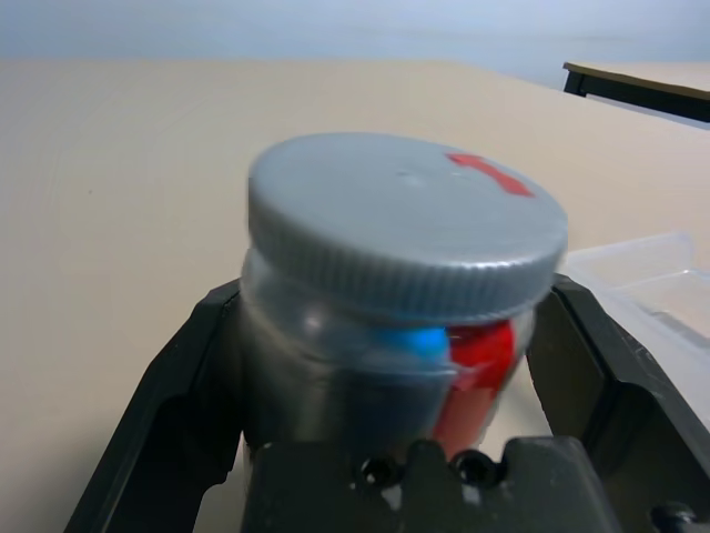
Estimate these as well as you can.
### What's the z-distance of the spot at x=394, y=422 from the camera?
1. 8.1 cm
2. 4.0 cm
1. 8.1 cm

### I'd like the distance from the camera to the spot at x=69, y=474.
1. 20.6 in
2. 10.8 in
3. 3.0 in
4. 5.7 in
4. 5.7 in

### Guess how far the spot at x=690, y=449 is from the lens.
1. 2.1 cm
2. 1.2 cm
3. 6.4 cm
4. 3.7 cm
3. 6.4 cm

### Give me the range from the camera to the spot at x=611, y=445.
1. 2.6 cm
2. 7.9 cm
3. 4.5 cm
2. 7.9 cm

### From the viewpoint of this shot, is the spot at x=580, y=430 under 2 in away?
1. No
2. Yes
1. No

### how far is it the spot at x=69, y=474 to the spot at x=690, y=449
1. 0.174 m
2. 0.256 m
1. 0.174 m

